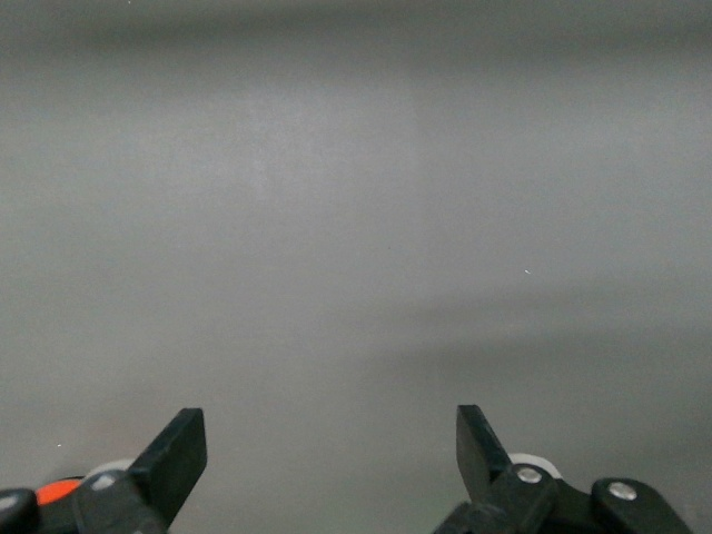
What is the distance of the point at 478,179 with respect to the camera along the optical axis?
0.57 metres

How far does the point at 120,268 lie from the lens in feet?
1.95

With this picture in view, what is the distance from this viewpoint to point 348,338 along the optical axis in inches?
23.81

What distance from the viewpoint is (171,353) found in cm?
61.2

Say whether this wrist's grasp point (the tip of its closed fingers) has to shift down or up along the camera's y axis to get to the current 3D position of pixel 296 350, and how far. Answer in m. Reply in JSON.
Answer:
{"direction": "down", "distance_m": 0.049}

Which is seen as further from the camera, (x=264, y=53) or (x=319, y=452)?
(x=319, y=452)

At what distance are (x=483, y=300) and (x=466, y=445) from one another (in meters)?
0.48

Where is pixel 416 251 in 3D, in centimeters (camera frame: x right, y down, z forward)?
(7.7, -2.7, 58.5)

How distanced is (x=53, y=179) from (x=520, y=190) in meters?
0.63

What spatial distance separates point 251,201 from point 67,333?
0.33m

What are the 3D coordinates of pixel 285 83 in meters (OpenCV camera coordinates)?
(-0.096, -0.243, 0.555)

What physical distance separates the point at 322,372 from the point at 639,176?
19.85 inches

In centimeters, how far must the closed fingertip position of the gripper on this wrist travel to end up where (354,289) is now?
43.2

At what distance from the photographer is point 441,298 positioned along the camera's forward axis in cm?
59.5

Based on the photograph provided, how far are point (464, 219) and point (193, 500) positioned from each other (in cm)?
57.6

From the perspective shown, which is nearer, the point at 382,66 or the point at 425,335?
the point at 382,66

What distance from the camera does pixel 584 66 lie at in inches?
21.52

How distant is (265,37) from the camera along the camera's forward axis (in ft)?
1.79

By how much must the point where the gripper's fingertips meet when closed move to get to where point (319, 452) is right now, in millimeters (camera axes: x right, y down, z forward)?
(-48, 203, 467)

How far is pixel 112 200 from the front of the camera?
0.58 meters

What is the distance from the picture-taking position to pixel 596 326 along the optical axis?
59.7 centimetres

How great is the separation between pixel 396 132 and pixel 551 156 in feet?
0.68

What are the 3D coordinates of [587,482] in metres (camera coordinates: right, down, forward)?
(0.338, 0.311, 0.631)

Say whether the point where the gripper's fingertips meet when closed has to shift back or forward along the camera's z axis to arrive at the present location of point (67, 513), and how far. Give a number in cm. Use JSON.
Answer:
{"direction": "back", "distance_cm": 6.3}

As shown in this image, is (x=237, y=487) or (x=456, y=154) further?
(x=237, y=487)
